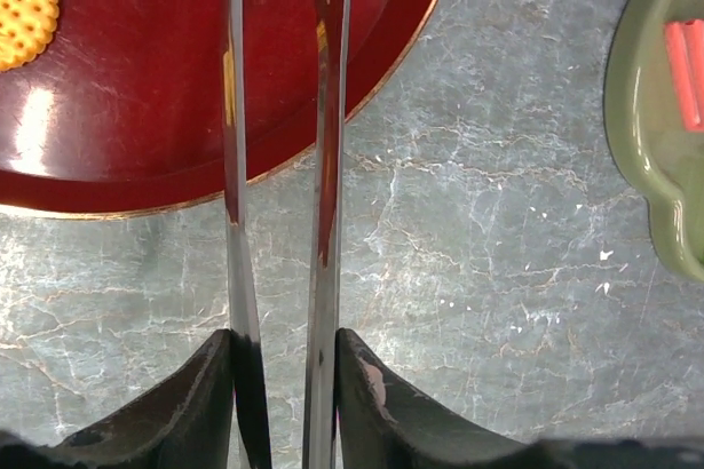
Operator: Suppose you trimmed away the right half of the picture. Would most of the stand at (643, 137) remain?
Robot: no
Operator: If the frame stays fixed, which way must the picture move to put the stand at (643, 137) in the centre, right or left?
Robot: left
